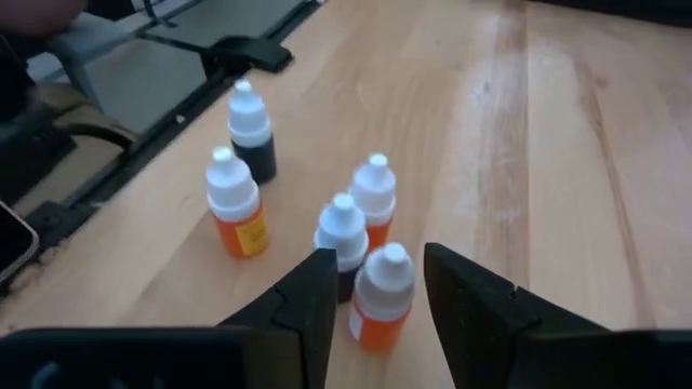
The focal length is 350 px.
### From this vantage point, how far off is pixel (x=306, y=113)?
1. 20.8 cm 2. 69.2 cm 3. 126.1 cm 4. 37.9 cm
1

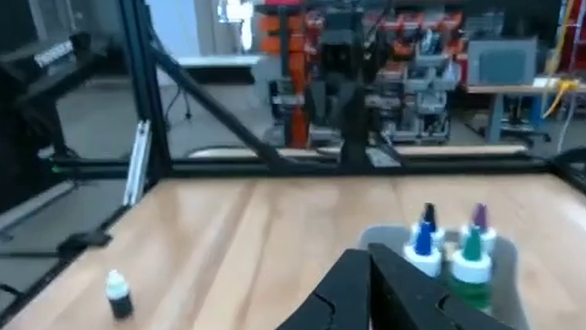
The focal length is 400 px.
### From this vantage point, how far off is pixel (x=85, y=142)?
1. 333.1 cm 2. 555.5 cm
1

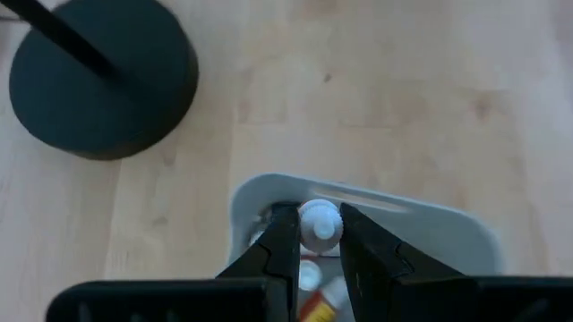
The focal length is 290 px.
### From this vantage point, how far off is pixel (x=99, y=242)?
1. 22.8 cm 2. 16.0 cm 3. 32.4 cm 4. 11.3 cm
1

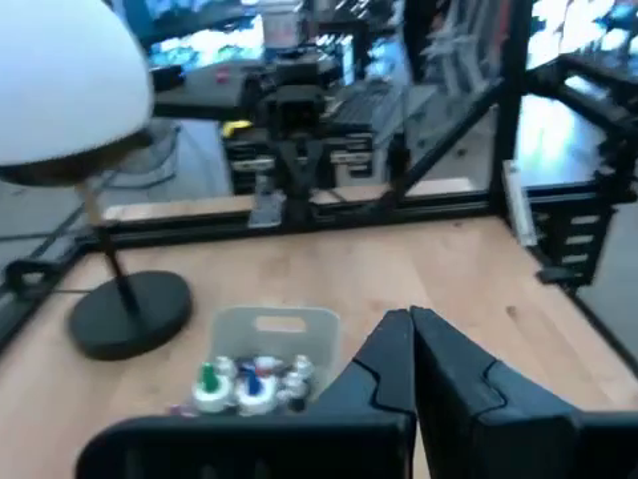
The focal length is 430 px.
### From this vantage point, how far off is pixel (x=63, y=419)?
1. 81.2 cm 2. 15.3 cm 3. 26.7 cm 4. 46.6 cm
4

